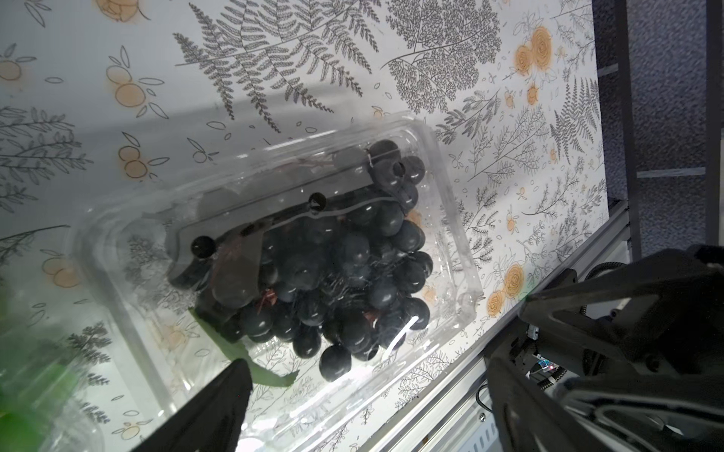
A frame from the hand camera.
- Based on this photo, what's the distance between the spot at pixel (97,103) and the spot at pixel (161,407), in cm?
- ~16.5 cm
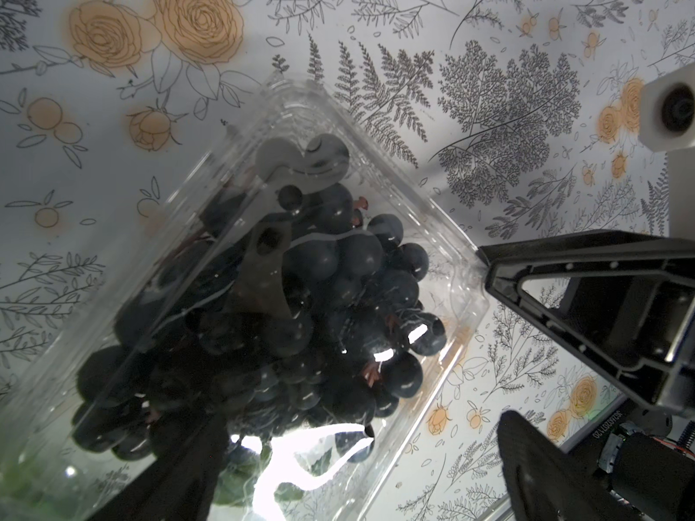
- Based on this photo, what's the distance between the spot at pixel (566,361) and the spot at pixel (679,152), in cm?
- ~19.7 cm
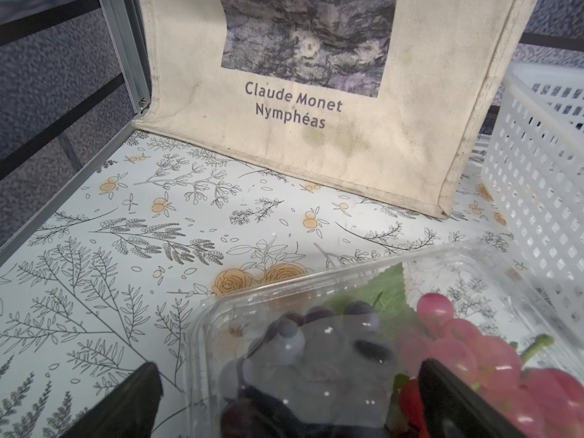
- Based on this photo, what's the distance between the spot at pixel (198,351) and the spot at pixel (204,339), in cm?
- ~0.8 cm
